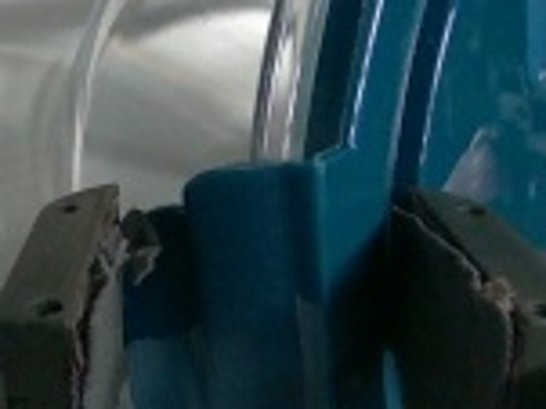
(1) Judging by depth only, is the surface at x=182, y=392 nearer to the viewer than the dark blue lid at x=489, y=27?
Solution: Yes
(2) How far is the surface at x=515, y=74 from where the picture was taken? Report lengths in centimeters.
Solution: Somewhere near 17.4 centimeters.
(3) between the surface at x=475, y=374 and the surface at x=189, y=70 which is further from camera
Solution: It's the surface at x=189, y=70.
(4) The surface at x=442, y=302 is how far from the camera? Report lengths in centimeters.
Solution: 8.9 centimeters from the camera.
